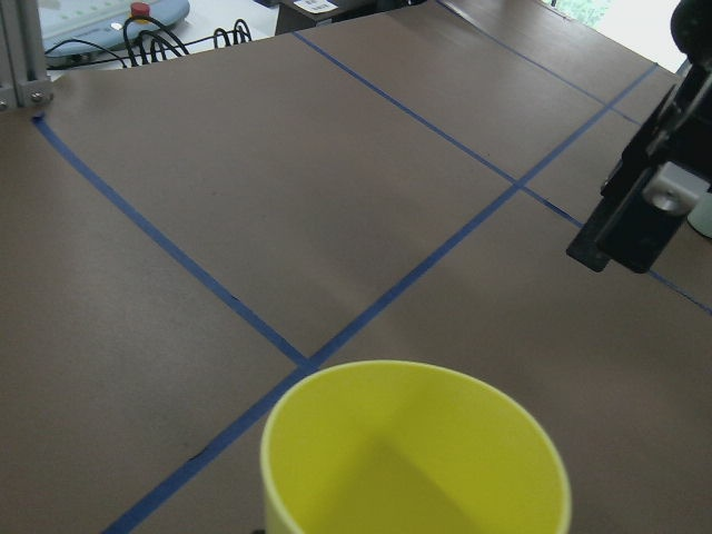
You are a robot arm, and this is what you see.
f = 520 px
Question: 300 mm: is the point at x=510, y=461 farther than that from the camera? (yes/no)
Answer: No.

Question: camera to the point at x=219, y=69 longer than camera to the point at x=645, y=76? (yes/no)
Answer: No.

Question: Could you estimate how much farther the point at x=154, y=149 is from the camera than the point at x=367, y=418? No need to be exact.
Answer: About 333 mm.

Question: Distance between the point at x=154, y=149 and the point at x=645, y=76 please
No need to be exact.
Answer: ~1023 mm

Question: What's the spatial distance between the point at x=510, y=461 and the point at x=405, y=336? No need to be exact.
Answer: Estimated: 279 mm.

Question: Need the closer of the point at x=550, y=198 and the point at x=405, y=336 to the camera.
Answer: I'd say the point at x=405, y=336.

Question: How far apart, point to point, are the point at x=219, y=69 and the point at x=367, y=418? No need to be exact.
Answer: Somewhere around 572 mm.

